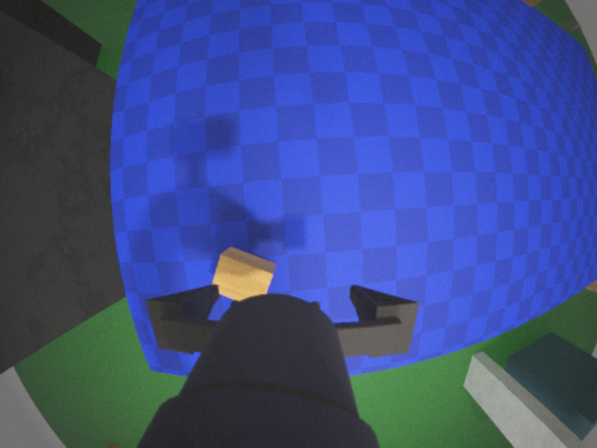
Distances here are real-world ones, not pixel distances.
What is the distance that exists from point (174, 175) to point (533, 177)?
1.693 ft

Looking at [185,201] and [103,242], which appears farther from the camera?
[103,242]

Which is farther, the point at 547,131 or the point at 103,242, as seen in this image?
the point at 103,242

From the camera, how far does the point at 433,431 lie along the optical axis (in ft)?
4.206

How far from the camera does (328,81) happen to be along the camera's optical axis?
0.804 feet

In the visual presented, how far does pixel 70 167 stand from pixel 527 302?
102.6 cm

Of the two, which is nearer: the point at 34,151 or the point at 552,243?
the point at 552,243

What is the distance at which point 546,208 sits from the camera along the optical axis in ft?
0.844

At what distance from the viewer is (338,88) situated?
0.246 metres

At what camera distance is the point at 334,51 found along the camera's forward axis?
24.1cm

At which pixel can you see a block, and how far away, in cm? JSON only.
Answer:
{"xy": [243, 274], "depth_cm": 22.5}

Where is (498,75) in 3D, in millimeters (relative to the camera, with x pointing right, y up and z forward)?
(312, 232, 238)

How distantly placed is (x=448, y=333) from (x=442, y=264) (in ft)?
0.355

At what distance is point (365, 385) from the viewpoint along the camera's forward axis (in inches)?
47.79

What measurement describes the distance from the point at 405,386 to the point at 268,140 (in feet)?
5.429

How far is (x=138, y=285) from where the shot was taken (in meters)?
0.268

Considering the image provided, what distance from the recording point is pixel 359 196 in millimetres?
257

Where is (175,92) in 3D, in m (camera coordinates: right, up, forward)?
(-0.152, 0.162, 0.245)
